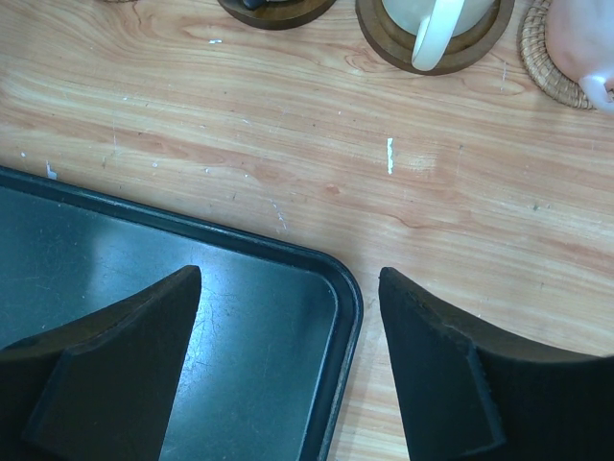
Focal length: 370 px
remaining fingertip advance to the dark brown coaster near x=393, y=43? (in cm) 18.7 centimeters
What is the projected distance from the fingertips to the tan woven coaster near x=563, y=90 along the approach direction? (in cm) 15.9 centimeters
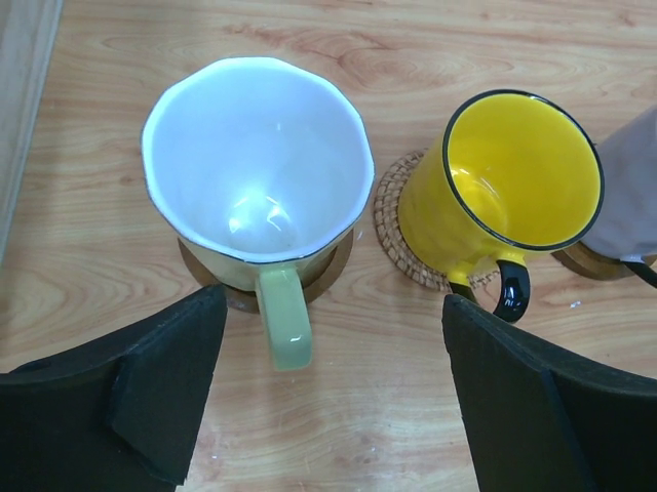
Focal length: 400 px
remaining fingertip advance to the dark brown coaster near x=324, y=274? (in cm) 7.0 centimeters
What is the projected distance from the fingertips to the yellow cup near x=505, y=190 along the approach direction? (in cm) 12.5 centimeters
